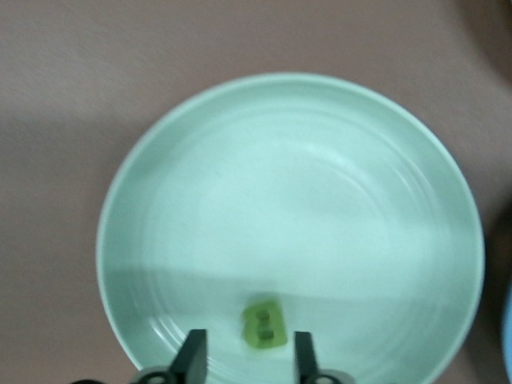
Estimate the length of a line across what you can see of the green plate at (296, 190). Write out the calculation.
True size ≈ 19.7 cm
Edge pixels: (106, 311), (467, 188)
Size in pixels = √((467 − 106)² + (311 − 188)²) = 381 px
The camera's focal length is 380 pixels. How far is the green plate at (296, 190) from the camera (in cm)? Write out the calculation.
Distance from the camera = focal length × true size ÷ size in pixels = 380 × 19.7 ÷ 381 = 19.6 cm
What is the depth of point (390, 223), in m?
0.208
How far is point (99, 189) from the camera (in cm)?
21.1
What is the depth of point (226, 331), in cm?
22.4
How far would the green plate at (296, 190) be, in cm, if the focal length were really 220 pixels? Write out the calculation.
Distance from the camera = focal length × true size ÷ size in pixels = 220 × 19.7 ÷ 381 = 11.4 cm
